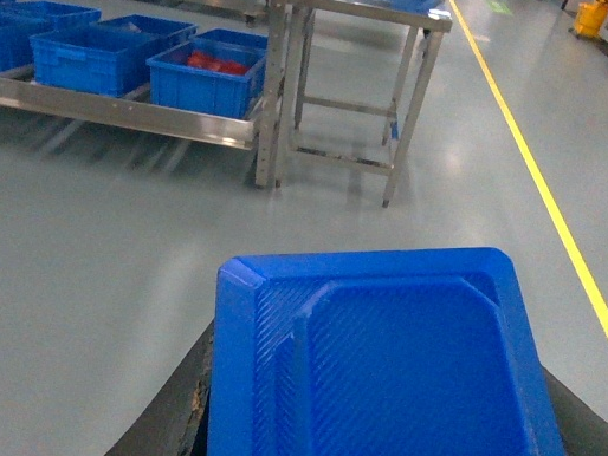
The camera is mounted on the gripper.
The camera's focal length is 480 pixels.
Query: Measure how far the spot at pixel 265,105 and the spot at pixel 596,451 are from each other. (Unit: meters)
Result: 1.775
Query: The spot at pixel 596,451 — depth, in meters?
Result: 0.064
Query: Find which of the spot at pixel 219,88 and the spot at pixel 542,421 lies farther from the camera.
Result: spot at pixel 219,88
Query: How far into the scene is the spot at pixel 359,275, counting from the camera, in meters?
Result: 0.069
